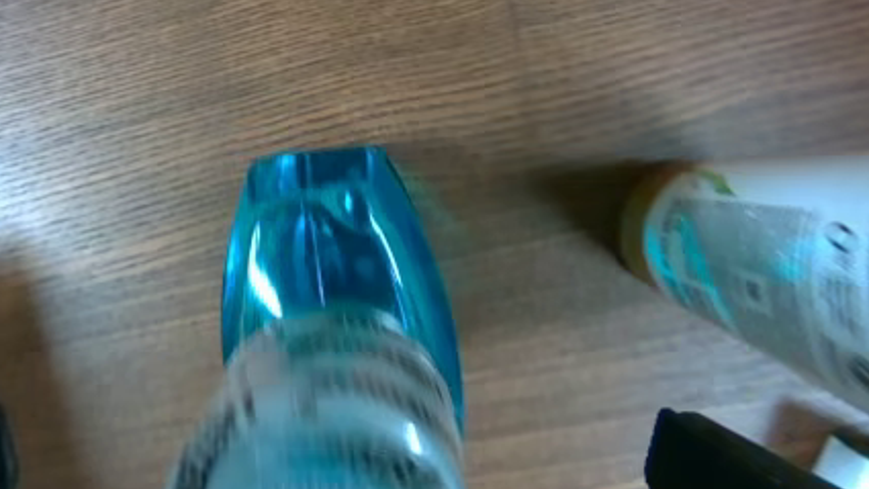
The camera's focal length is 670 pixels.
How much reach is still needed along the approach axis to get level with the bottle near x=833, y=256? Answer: 37 millimetres.
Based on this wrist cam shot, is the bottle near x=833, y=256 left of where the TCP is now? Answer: Nope.
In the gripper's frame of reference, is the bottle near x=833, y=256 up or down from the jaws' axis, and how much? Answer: 9 millimetres up.
